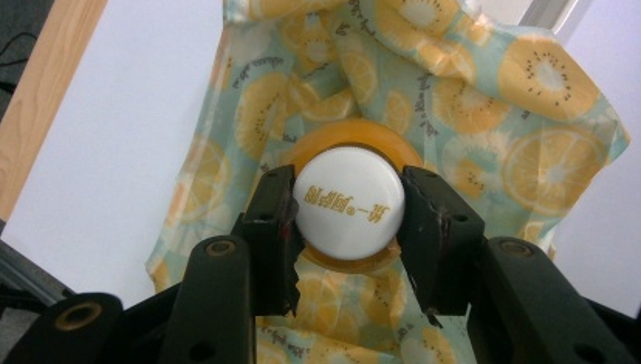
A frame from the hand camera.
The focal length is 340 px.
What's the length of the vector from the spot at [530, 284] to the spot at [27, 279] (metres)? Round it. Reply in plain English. The segment joining the spot at [530, 284] and the spot at [27, 279] has a length of 1.42 metres.
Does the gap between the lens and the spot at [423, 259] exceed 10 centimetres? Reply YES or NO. NO
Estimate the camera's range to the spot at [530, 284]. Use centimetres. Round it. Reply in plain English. Seen from the camera, the spot at [530, 284] lies at a depth of 6 centimetres.
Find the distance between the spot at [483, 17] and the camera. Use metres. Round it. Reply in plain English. The z-distance from the camera to the spot at [483, 17] is 0.16 metres.
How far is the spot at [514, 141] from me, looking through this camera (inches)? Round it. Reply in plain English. In this image, the depth of the spot at [514, 141] is roughly 8 inches.
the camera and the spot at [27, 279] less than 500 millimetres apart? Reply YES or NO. NO
